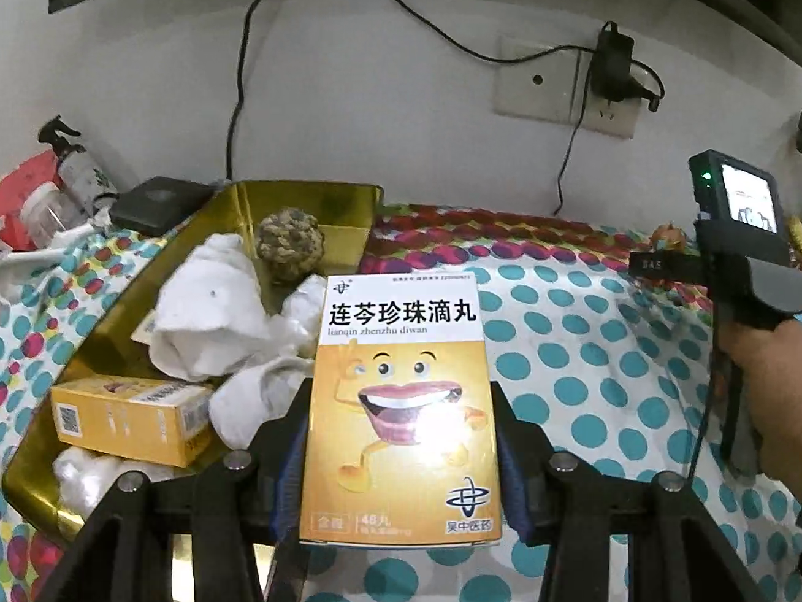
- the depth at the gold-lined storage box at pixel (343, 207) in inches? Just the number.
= 13.7
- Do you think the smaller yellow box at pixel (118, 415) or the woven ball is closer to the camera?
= smaller yellow box
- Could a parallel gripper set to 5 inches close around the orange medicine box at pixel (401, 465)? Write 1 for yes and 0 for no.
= 1
